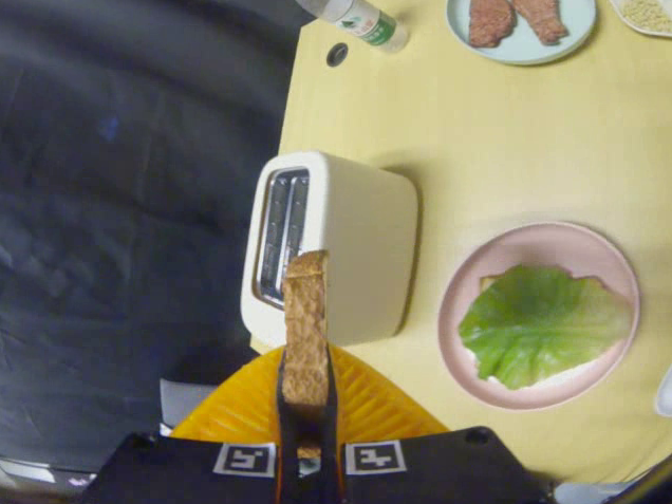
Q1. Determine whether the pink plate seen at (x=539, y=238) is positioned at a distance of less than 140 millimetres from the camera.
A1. No.

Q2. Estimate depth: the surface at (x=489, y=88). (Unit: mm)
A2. 339 millimetres.

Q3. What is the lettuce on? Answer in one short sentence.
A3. The lettuce is on a round plate, on top of some bread.

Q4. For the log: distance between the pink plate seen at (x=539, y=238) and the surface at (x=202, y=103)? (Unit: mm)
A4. 756 millimetres.

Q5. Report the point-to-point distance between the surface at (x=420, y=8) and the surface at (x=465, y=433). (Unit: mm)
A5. 586 millimetres.

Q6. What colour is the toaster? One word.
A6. White

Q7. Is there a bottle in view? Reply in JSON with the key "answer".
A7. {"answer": "yes"}

